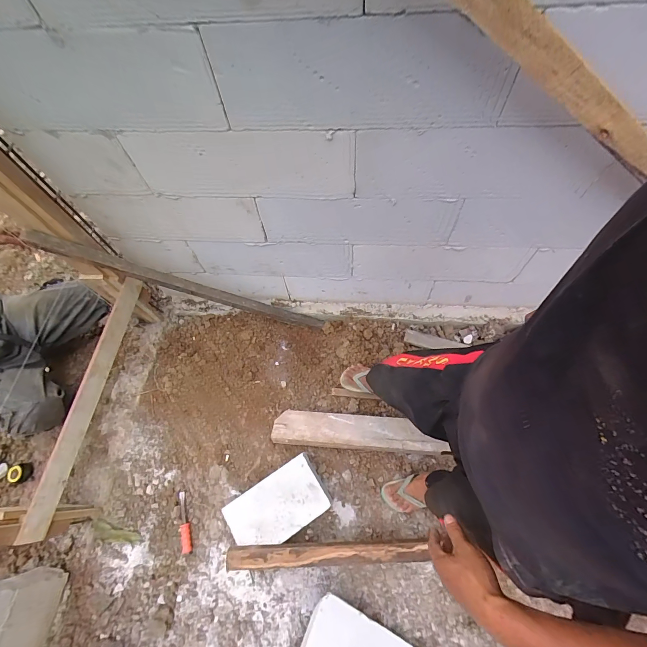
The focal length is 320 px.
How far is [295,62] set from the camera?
2.002 feet

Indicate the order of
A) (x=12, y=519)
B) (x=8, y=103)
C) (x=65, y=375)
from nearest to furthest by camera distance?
(x=8, y=103)
(x=12, y=519)
(x=65, y=375)

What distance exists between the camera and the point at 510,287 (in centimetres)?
118.5

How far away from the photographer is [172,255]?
3.808ft

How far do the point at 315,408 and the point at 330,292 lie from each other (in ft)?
1.557

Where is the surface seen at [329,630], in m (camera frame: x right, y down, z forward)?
(0.016, 0.841, 0.885)

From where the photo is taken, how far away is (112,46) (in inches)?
22.68

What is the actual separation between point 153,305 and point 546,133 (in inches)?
57.65

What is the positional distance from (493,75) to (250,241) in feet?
2.507

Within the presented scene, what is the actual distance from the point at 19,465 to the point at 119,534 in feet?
1.486

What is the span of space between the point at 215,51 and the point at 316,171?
0.313 metres

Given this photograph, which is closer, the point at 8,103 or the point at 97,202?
the point at 8,103

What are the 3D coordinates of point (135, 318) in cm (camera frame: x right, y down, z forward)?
(-79.7, -1.9, 137.2)

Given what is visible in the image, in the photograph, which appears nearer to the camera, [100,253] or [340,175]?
[340,175]

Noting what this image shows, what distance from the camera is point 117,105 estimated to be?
2.276ft

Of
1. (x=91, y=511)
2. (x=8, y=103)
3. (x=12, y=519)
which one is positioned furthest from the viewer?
(x=91, y=511)

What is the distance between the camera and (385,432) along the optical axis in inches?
45.65

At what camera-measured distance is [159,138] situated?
29.98 inches

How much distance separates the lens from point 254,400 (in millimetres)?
1304

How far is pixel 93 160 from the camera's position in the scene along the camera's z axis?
32.56 inches

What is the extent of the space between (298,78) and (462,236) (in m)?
0.628

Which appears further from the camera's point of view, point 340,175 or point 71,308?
point 71,308

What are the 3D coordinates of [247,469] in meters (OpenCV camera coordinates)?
(-0.281, 0.538, 1.187)
